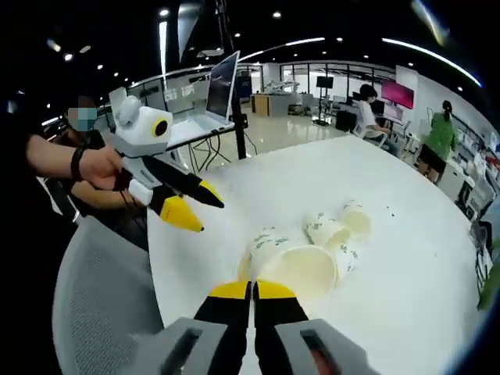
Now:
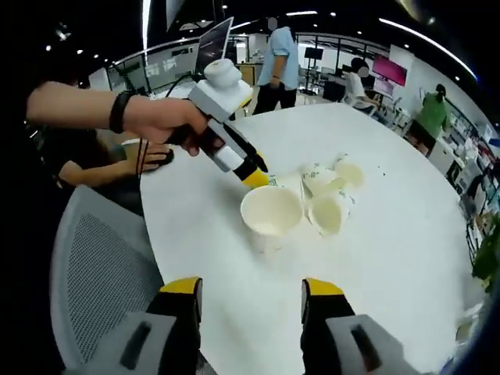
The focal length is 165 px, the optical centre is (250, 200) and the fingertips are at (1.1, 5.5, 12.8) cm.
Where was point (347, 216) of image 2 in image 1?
[347, 272]
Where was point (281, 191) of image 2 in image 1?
[277, 247]
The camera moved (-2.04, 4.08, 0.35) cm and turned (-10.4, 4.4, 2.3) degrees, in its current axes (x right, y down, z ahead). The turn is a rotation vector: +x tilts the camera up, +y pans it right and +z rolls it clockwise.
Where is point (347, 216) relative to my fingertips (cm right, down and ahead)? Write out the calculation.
Same point in image 1: (347, 272)
Lens distortion: too large to triangulate
Estimated depth ≈ 22.9 cm
Right of the camera ≈ 15.3 cm
Down from the camera ≈ 2.6 cm
Offset = (right, down, depth) − fingertips = (15.3, 2.6, 22.9) − (1.1, 5.5, 12.8) = (14.2, -2.9, 10.1) cm
Between the fingers? no
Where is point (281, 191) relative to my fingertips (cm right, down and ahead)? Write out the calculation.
Same point in image 1: (277, 247)
Lens distortion: too large to triangulate
Estimated depth ≈ 21.6 cm
Right of the camera = (x − centre x) × depth ÷ focal length = (281 − 250) × 21.6 ÷ 165 = 4.1 cm
Down from the camera = (y − centre y) × depth ÷ focal length = (191 − 200) × 21.6 ÷ 165 = -1.2 cm
Offset = (right, down, depth) − fingertips = (4.1, -1.2, 21.6) − (1.1, 5.5, 12.8) = (3.0, -6.7, 8.8) cm
Between the fingers? no
